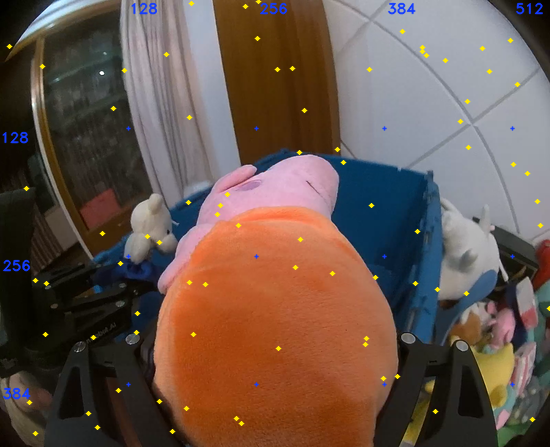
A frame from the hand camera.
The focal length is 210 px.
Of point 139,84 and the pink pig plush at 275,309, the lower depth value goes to the pink pig plush at 275,309.
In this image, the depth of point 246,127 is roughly 731 millimetres.
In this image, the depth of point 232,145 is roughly 1100 millimetres.
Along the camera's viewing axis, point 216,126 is 1109 millimetres out.
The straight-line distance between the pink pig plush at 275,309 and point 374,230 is 529 millimetres.
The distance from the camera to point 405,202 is 420 millimetres.
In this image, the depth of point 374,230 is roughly 513 millimetres.
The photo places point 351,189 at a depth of 502 millimetres.
